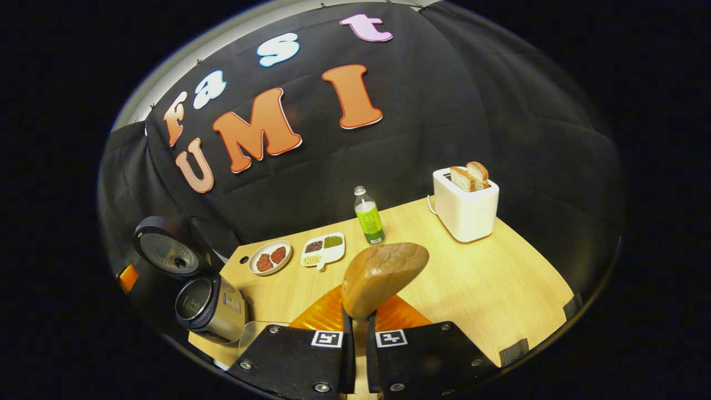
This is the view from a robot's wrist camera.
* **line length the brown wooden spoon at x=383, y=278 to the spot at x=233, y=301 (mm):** 500
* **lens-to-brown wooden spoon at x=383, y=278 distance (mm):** 76
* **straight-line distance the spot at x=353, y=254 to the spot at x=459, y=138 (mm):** 661
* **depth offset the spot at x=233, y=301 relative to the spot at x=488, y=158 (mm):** -314
